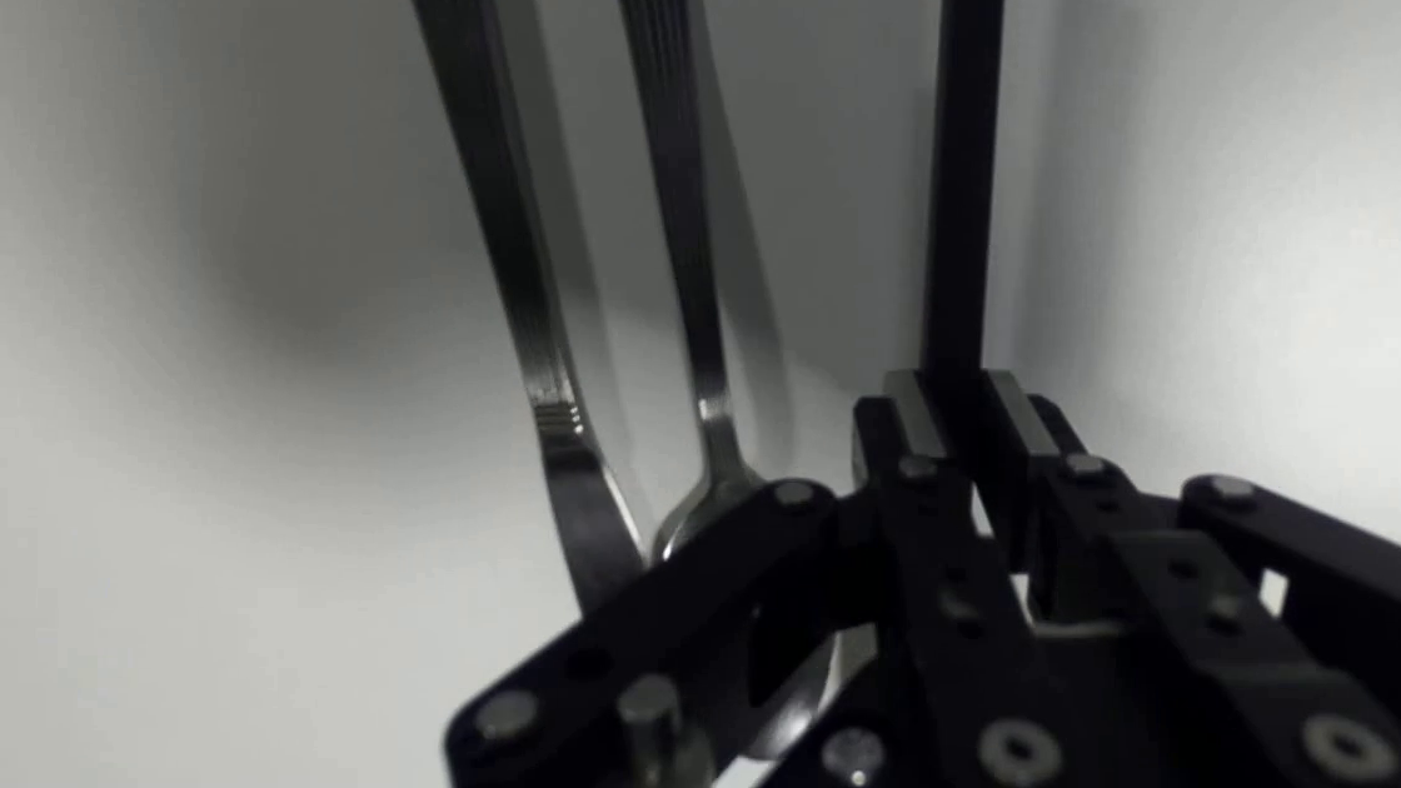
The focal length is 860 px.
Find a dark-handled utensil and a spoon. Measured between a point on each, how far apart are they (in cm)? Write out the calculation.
Dark-handled utensil: pixel (966, 138), depth ≈ 15.5 cm
Spoon: pixel (679, 174), depth ≈ 17.1 cm
Difference across the image ≈ 5.4 cm
Depth difference = 17.1 - 15.5 = 1.6 cm
Total distance = √(difference across the image² + depth difference²) = √(5.4² + 1.6²) = 5.6 cm
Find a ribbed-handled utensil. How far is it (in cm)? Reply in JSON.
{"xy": [484, 174], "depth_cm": 17.1}
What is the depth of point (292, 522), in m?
0.21
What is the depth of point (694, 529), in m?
0.19
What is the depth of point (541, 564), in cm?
20.6
